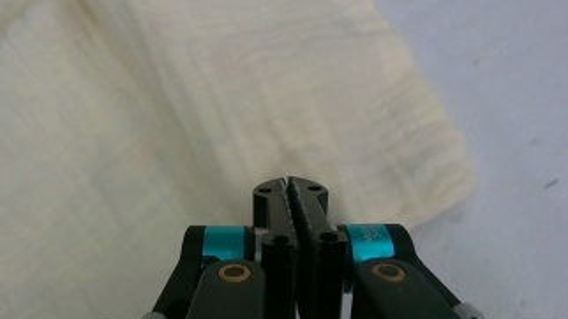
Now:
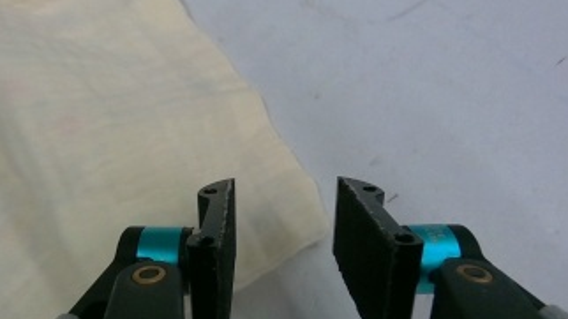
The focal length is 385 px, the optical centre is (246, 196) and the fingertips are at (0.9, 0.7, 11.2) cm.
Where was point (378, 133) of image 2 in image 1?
[543, 109]
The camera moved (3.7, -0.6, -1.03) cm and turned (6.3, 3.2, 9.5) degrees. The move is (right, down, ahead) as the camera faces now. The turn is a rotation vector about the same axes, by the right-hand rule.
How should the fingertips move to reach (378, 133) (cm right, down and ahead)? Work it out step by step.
Match in image 1: (543, 109)
Lens distortion: small
With the camera's turn undone = (543, 109) rotated by (-6.3, -3.2, -9.5) degrees = (490, 112)
Shift in x = 490 - 378 = 112 px
Pixels from centre = 490 - 246 = 244 px
Depth = (focal length * move right - pixels from centre * move ahead) / shift = (385 * 3.7 - 244 * (-1.03)) / 112 = (1424.5 - (-251.32)) / 112 = 1675.82 / 112 = 15.0 cm
Right of the camera = (x - centre x) * depth / focal length = (378 - 246) * 15.0 / 385 = 5.1 cm
Down from the camera = (y - centre y) * depth / focal length = (133 - 196) * 15.0 / 385 = -2.5 cm
Offset = (right, down, depth) - fingertips = (5.1, -2.5, 15.0) - (0.9, 0.7, 11.2) = (4.2, -3.2, 3.8) cm
Between the fingers? no
